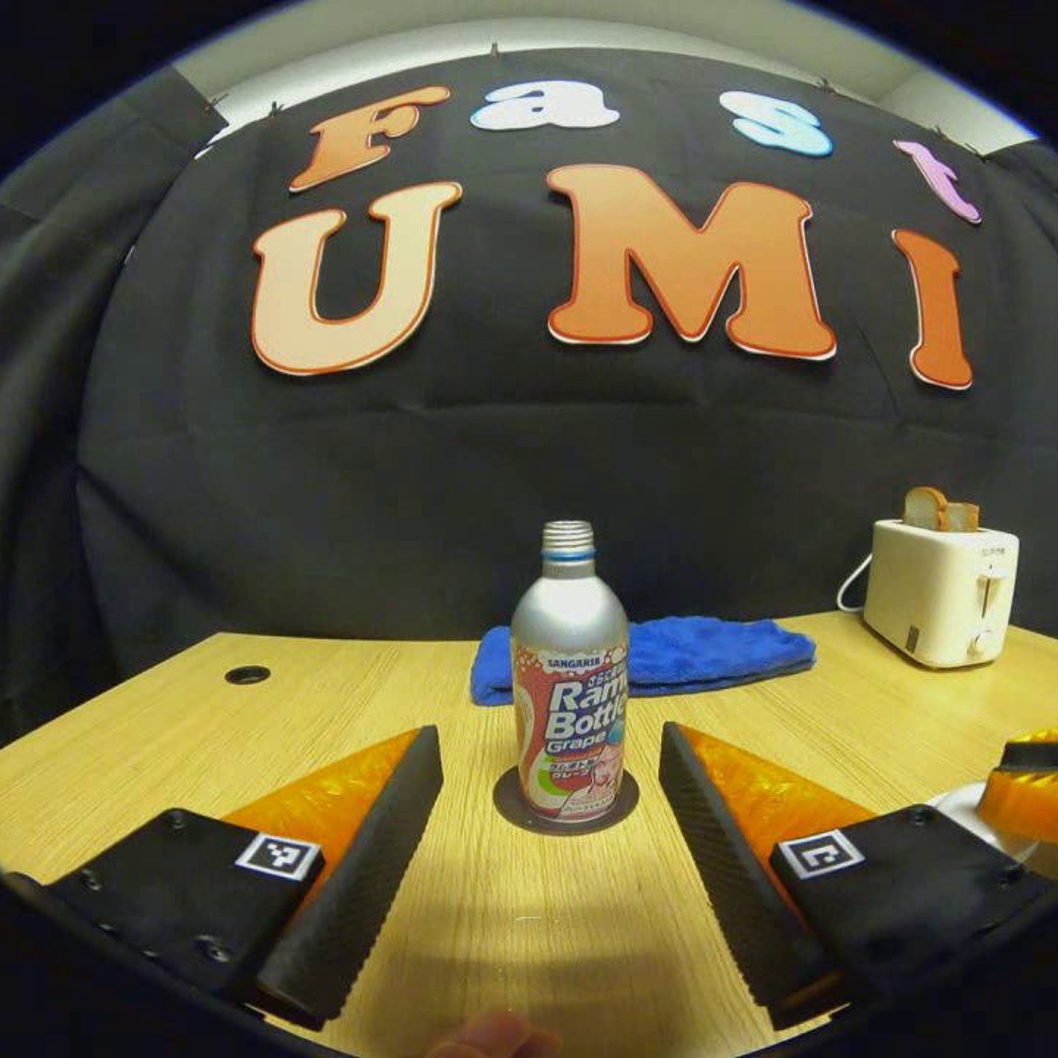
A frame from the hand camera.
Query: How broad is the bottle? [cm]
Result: Approx. 5.7 cm
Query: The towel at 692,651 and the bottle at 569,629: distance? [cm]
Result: Approx. 29.5 cm
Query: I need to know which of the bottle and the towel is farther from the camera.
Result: The towel
